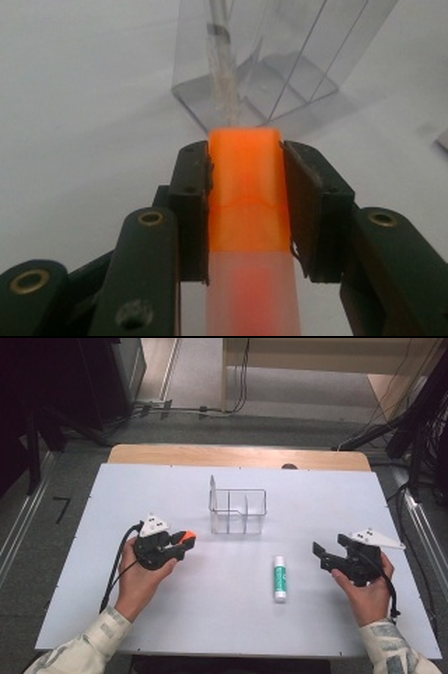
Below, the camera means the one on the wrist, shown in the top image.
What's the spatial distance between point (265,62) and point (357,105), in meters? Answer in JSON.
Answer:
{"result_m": 0.127}
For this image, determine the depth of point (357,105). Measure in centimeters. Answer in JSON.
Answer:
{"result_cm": 25.6}
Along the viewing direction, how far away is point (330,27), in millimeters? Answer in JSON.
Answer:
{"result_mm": 172}
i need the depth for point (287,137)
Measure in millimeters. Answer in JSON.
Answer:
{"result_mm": 219}
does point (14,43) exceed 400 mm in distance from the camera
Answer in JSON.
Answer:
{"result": false}
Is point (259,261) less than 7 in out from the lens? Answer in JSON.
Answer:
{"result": true}
